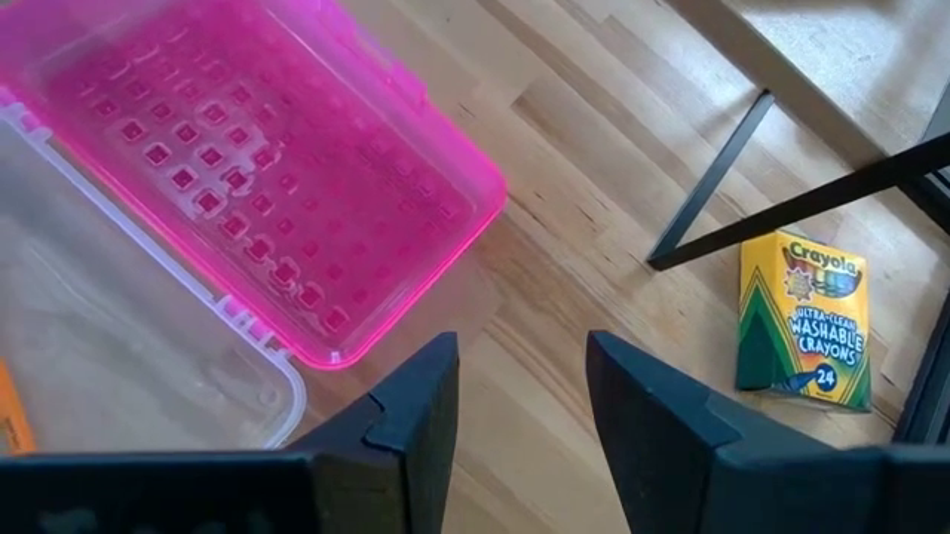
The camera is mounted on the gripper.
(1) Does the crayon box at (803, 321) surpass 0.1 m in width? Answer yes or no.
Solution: no
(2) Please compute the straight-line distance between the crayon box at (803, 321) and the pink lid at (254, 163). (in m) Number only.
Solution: 0.322
